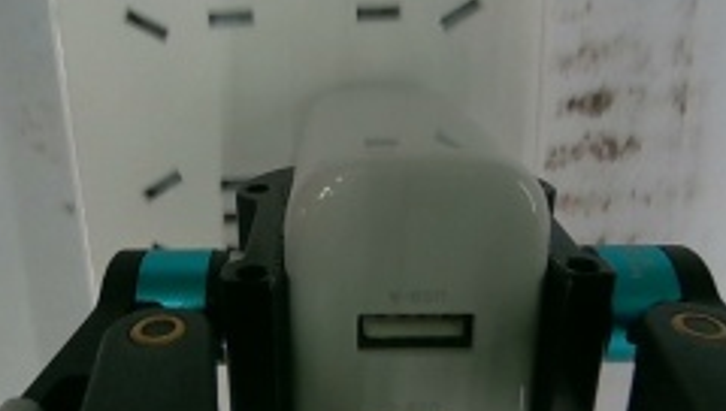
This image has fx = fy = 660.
### From where the camera is, is the charger at (415,352) the more distant one compared to the power strip at (285,4)? (yes/no)
No.

### From where the camera is, is the spot at pixel (334,34) the more distant one compared to the spot at pixel (612,176)? (yes/no)
No.

### From where the camera is, is the spot at pixel (179,261) the more distant one compared to the spot at pixel (195,80)? (yes/no)
No.

### From where the camera is, is the spot at pixel (237,282) the more distant one compared to the spot at pixel (648,86)? (yes/no)
No.

### Find the depth of the spot at pixel (243,361). (in centimetres)
7.8 cm.

